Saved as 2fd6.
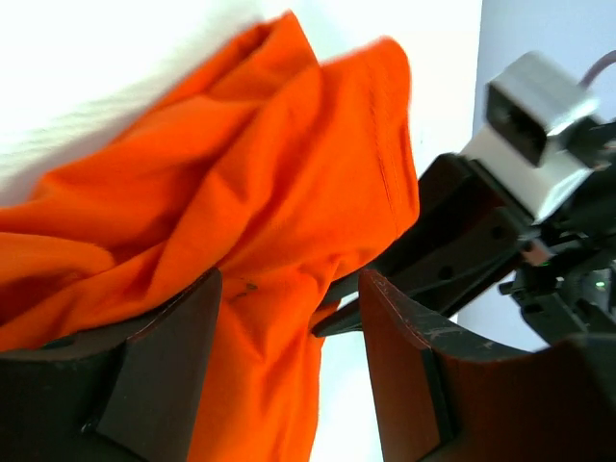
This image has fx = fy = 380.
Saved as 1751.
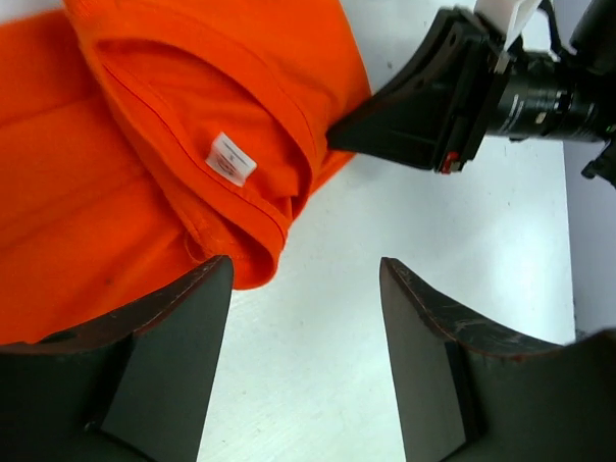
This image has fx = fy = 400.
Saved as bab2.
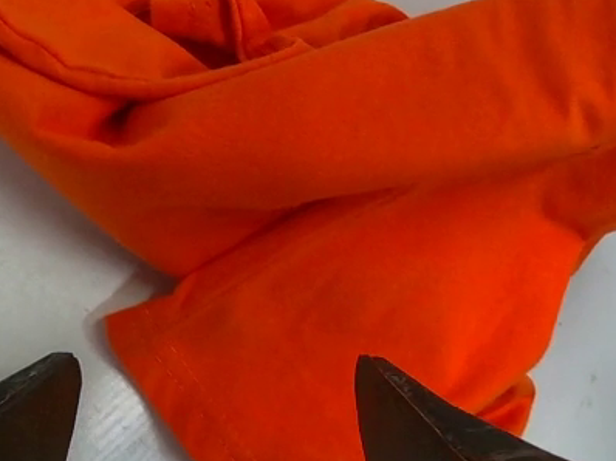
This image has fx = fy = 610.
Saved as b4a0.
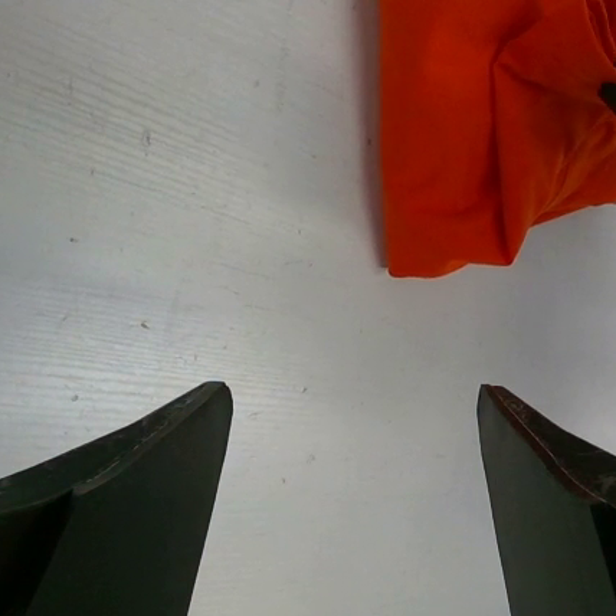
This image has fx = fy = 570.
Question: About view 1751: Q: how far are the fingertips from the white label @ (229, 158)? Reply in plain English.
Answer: The separation between the fingertips and the white label @ (229, 158) measures 9.9 cm.

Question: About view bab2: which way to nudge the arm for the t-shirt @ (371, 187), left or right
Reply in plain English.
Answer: To line up with the t-shirt @ (371, 187), the gripper must shift right.

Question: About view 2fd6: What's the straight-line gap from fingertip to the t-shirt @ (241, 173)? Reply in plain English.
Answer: The distance from the fingertips to the t-shirt @ (241, 173) is 4.5 cm.

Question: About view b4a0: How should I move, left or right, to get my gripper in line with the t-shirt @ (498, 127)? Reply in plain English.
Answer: To center on the t-shirt @ (498, 127), the arm must translate right.

